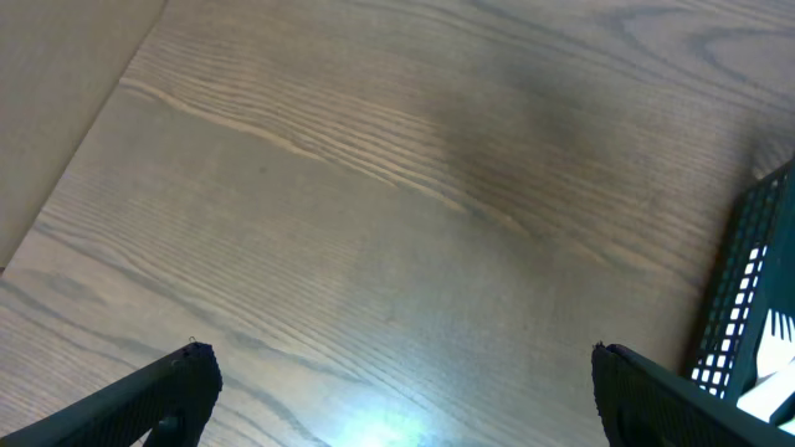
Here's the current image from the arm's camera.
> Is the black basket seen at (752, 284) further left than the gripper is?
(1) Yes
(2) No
(2)
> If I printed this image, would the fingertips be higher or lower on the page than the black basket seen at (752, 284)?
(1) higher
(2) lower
(2)
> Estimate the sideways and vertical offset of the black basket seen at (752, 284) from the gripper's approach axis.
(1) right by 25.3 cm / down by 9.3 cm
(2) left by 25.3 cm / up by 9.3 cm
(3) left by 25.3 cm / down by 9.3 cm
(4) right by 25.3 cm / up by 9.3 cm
(1)
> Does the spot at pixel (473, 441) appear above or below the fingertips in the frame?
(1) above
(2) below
(2)
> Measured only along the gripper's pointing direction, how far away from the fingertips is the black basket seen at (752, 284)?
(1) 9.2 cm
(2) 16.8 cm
(2)
